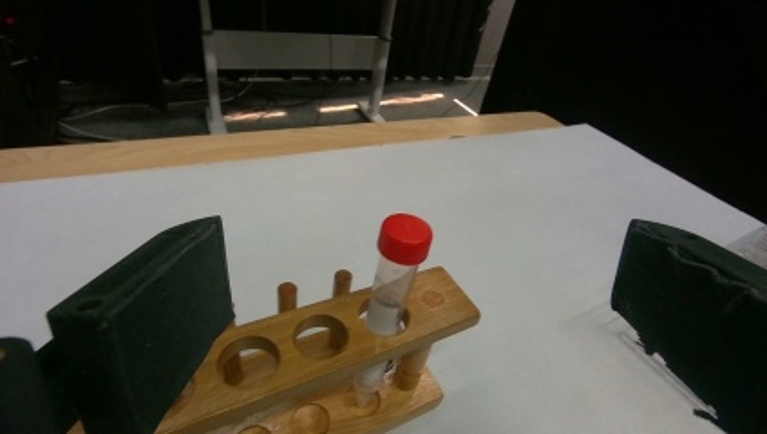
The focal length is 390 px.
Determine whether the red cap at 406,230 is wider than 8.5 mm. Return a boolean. true
